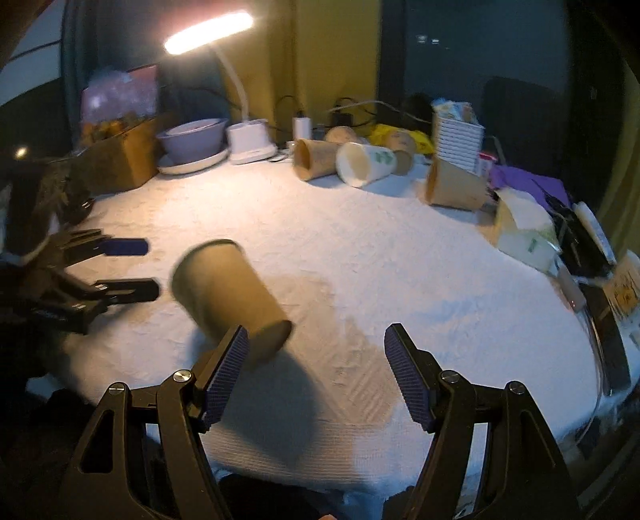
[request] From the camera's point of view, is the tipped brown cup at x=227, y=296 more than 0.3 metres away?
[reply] no
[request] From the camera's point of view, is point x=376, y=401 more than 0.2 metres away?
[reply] no
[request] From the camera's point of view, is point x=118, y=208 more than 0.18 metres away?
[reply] yes
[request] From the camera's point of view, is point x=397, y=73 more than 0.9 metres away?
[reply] no
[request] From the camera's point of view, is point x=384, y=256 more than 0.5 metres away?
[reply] no
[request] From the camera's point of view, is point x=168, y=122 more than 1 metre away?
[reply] no
